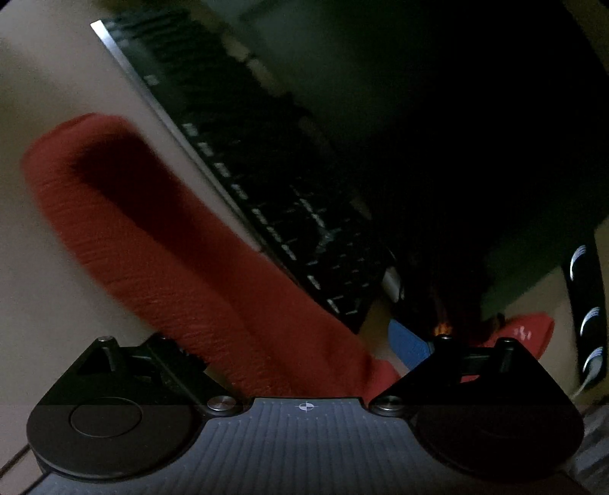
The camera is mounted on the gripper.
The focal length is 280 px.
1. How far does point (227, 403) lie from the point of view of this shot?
about 2.5 in
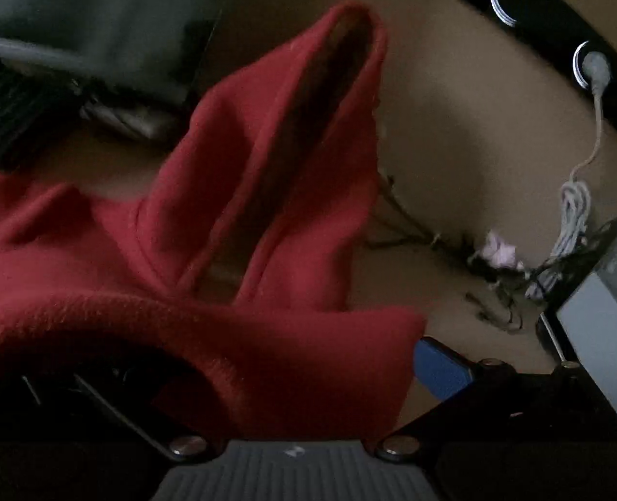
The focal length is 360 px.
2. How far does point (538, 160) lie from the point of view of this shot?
about 14.4 in
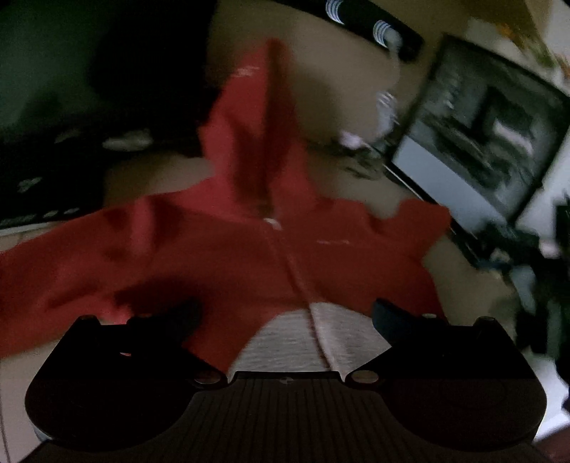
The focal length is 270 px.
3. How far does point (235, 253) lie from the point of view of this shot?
about 10.3 in
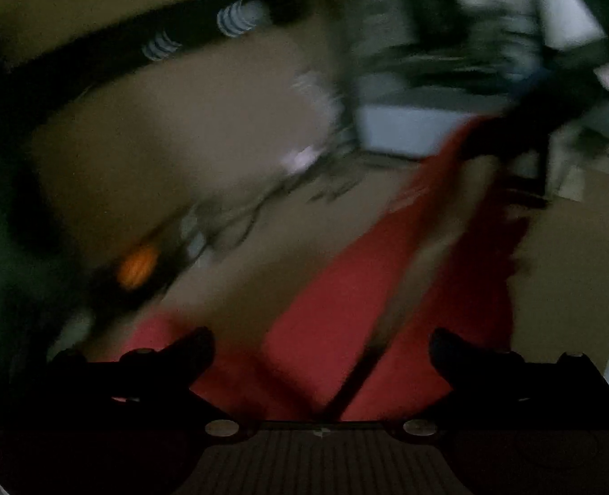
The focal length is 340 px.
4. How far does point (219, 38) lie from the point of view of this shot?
about 16.6 in
